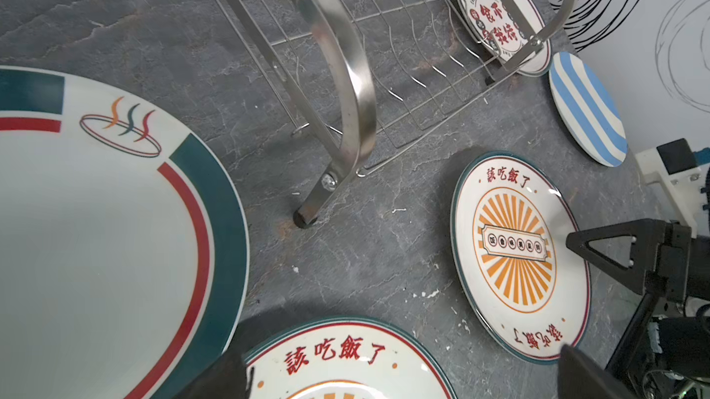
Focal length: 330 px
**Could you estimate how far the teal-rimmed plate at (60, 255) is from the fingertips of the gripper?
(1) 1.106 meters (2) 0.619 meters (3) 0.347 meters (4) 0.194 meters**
4

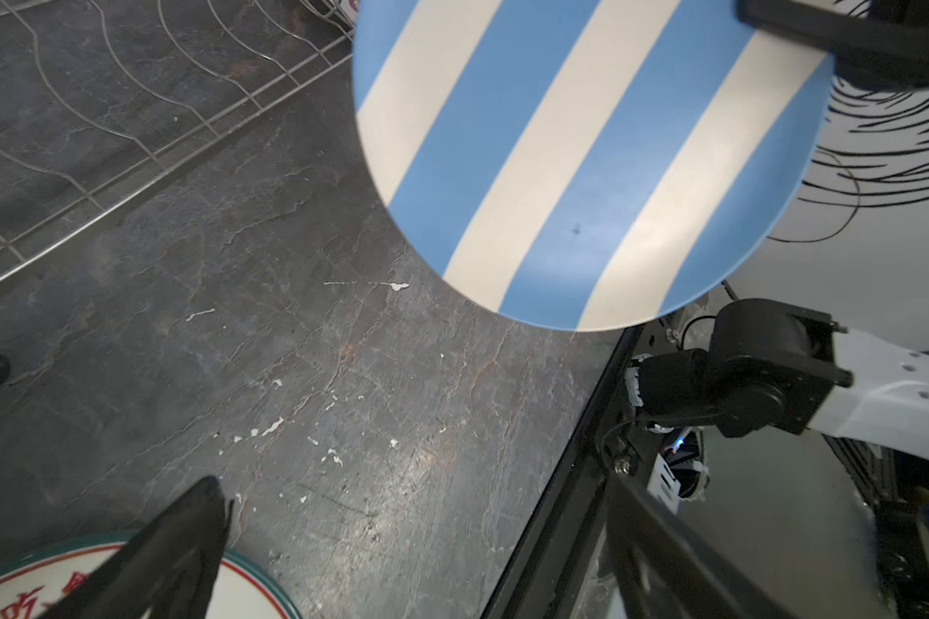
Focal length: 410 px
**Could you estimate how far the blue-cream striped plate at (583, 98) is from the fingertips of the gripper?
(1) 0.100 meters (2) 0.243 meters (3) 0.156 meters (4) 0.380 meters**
3

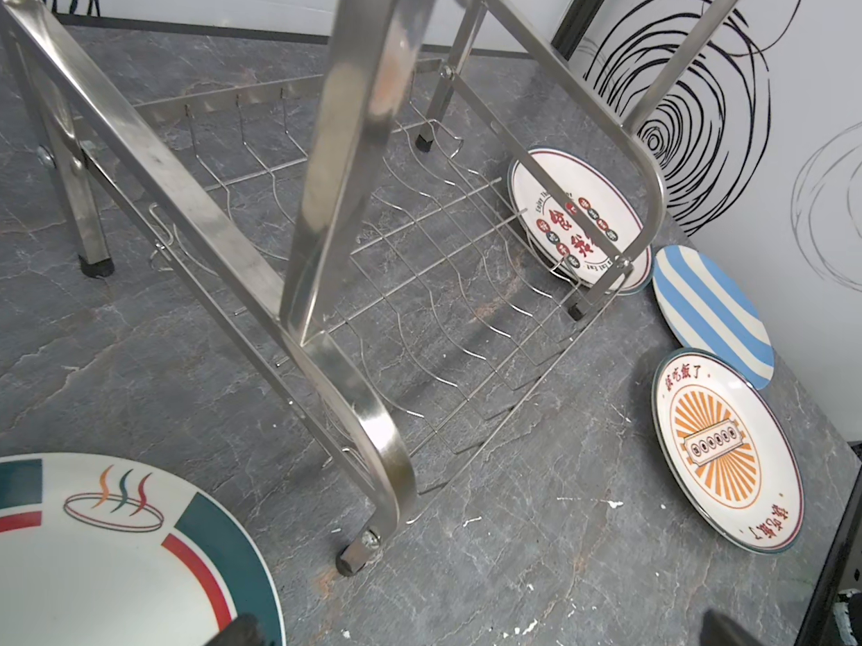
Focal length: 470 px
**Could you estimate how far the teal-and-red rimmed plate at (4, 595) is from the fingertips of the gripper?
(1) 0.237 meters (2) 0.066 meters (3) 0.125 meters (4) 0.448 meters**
1

